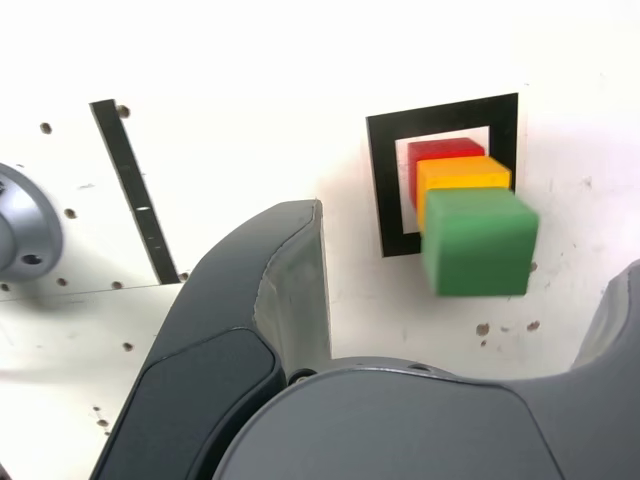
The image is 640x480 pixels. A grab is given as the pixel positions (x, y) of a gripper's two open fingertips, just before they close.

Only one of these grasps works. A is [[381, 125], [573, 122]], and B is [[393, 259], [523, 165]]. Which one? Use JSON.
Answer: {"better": "B", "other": "misses"}

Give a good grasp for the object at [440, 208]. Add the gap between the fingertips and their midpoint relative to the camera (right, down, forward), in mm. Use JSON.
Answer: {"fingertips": [[400, 227], [539, 210]], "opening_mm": 67, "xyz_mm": [75, -11, 194]}

